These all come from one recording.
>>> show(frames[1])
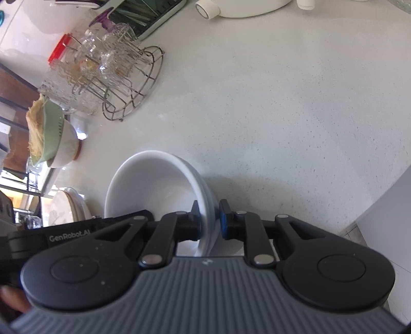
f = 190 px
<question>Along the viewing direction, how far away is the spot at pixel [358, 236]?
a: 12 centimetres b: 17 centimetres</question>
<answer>a</answer>
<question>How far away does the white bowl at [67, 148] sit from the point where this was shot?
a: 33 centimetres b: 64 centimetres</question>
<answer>a</answer>
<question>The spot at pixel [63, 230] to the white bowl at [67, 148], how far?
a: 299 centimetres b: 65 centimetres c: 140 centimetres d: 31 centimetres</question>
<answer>d</answer>
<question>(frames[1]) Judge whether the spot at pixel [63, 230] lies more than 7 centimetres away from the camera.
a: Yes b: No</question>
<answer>a</answer>
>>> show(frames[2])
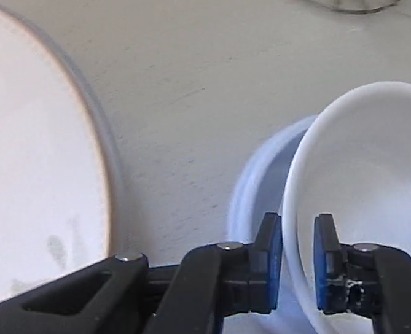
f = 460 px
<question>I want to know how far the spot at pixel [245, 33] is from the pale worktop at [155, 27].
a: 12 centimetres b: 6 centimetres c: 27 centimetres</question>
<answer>b</answer>
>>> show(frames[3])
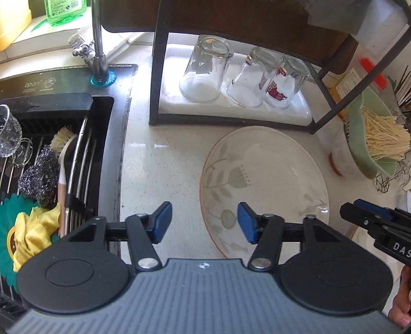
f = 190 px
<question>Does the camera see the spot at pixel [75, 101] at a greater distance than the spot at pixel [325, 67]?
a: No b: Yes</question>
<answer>a</answer>
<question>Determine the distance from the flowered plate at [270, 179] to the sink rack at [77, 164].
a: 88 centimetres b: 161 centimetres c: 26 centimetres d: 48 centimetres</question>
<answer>c</answer>
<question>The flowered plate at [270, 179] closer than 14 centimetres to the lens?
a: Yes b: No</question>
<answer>b</answer>
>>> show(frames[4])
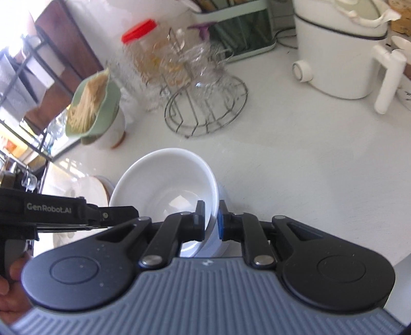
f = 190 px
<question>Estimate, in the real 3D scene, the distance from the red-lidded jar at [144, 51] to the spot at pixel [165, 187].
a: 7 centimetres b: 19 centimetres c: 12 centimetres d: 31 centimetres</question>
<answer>d</answer>
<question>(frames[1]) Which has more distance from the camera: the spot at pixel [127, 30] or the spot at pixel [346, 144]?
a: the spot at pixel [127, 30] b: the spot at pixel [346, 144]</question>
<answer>a</answer>
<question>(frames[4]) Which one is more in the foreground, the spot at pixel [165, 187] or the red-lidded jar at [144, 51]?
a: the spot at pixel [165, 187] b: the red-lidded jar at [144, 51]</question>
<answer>a</answer>
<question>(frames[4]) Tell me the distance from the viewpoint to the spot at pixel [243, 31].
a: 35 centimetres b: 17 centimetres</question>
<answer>a</answer>
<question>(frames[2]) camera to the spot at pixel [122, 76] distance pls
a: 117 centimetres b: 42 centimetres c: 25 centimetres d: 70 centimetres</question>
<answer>c</answer>
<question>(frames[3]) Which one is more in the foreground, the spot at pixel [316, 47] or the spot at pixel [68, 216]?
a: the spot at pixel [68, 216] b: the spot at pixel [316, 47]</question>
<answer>a</answer>
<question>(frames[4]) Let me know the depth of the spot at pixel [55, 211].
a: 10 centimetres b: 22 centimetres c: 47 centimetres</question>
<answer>a</answer>
